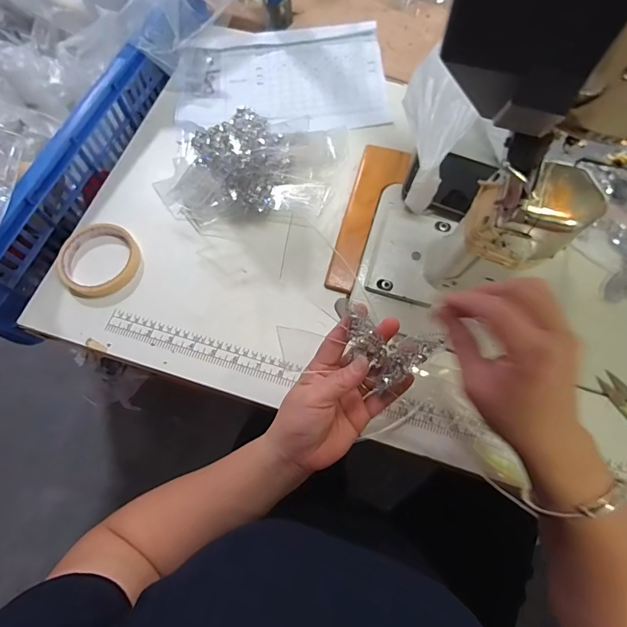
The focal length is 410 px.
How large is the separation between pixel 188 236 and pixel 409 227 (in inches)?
10.36

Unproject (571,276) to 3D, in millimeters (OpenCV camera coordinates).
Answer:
(280, -40, 442)

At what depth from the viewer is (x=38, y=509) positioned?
3.495 ft

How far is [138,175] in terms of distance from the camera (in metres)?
0.53

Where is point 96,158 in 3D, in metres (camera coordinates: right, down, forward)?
(-0.294, -0.210, 0.553)

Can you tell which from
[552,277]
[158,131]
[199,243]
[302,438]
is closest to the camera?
[302,438]

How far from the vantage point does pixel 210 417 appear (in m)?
1.13

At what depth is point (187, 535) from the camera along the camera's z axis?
0.35m

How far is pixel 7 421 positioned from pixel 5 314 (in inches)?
35.36

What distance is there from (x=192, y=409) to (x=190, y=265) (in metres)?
0.76

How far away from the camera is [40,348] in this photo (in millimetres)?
1221

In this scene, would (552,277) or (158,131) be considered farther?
(158,131)

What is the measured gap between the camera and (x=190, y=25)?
56.8 centimetres

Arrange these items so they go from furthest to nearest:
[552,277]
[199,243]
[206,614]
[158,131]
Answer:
1. [158,131]
2. [199,243]
3. [552,277]
4. [206,614]

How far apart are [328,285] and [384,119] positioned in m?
0.27

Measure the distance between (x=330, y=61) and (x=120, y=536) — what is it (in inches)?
25.16

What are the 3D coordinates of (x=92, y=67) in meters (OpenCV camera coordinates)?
(-0.295, -0.327, 0.543)

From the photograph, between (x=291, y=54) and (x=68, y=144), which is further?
(x=291, y=54)

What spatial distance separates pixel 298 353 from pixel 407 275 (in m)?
0.15

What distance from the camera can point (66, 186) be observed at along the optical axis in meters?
0.53

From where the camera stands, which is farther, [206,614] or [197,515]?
[197,515]

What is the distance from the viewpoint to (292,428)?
0.33m

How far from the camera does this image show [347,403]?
0.36 metres
